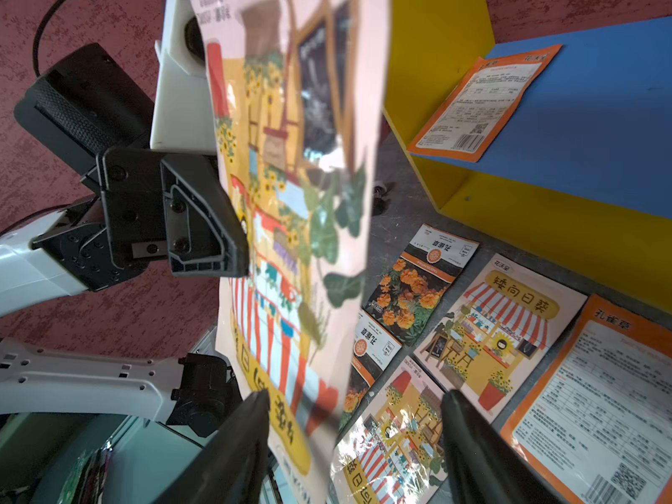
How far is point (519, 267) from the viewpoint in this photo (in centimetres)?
35.4

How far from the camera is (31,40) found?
45.0 cm

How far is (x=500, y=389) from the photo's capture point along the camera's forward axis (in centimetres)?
30.3

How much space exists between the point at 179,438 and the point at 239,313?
0.603 m

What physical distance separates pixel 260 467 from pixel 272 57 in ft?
0.373

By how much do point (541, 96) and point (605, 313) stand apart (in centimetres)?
22.4

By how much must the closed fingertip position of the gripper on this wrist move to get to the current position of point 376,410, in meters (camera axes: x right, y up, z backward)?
(0.048, -0.145, -0.276)

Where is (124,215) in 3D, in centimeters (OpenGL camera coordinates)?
(-12.0, 2.0, -16.7)

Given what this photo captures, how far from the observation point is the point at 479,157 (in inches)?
11.75

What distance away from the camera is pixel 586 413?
251 mm

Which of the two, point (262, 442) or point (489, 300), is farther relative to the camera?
point (489, 300)

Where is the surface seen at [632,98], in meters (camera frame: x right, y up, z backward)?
(0.258, 0.125, -0.230)

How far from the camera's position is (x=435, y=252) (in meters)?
0.446

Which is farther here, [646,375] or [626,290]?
[626,290]

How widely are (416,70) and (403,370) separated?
0.370 metres

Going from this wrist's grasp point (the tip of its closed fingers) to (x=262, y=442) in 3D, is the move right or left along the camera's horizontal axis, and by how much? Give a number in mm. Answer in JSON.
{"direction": "left", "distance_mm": 29}

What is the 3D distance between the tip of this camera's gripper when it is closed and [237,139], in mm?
101

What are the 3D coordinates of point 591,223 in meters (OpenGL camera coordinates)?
(0.307, 0.032, -0.323)

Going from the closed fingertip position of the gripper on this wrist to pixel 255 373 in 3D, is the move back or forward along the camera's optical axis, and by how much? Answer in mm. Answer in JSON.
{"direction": "forward", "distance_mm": 38}

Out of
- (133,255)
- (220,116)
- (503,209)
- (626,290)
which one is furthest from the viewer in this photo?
(503,209)

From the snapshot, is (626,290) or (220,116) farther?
(626,290)

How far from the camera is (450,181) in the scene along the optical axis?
1.517 feet

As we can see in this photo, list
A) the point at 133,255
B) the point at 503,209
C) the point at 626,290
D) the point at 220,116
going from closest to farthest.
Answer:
1. the point at 220,116
2. the point at 133,255
3. the point at 626,290
4. the point at 503,209

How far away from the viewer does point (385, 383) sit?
0.387m

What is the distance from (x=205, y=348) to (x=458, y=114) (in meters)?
0.707

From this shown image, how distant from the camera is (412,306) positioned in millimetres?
420
